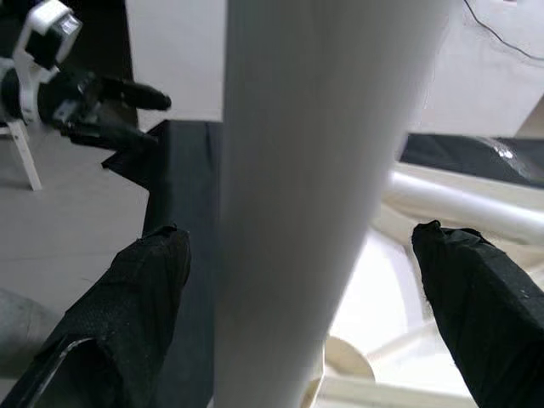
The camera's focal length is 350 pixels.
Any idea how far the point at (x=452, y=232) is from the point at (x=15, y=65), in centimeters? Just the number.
32.2
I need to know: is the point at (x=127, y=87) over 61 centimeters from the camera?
No.
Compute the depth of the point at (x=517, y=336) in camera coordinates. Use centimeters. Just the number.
6.2
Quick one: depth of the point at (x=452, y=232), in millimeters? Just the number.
92
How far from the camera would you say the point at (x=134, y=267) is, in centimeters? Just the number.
7.4
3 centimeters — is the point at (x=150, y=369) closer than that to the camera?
No.
